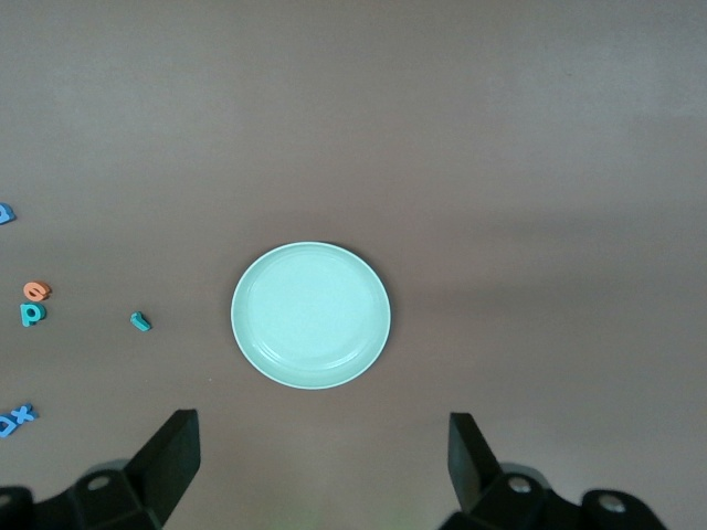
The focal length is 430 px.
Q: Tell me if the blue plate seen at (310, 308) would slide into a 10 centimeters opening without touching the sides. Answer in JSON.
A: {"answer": false}
